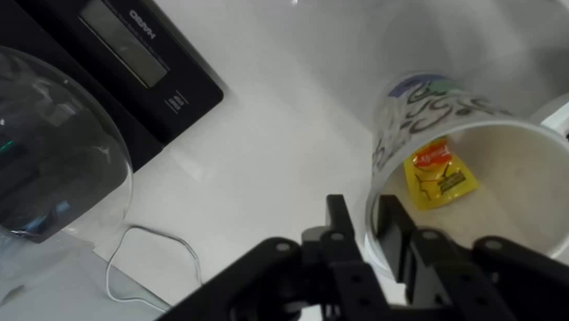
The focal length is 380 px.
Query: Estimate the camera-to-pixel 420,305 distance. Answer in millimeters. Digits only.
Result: 114
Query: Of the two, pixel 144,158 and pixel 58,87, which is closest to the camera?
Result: pixel 58,87
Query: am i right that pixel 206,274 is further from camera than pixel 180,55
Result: yes
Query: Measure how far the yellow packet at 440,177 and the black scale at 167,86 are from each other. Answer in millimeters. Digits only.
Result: 170
